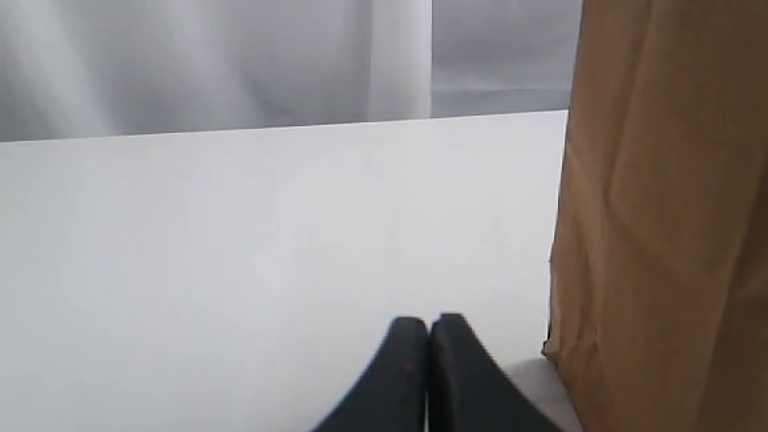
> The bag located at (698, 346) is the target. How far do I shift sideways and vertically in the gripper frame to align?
8.5 centimetres to the right, then 4.0 centimetres down
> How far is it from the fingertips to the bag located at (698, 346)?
approximately 12.2 centimetres
